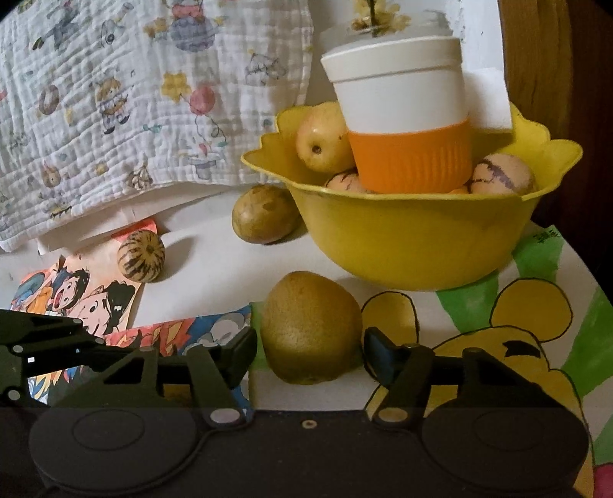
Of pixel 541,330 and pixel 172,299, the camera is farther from pixel 172,299.
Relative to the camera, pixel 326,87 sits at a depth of 23.1 cm.
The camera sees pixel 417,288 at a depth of 16.7 cm.
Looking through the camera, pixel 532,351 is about 12.9 cm away.
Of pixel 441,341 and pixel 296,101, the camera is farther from pixel 296,101.
